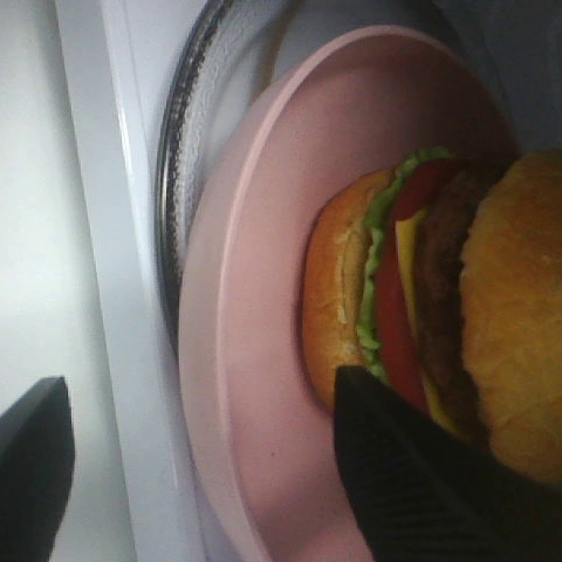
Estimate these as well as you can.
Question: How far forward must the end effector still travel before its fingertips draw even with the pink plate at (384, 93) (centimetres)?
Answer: 12.8 centimetres

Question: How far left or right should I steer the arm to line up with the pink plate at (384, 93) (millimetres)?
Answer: Right: 74 millimetres

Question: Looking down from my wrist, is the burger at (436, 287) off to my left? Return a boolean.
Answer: False

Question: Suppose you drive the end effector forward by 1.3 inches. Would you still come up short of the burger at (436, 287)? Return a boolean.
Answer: True

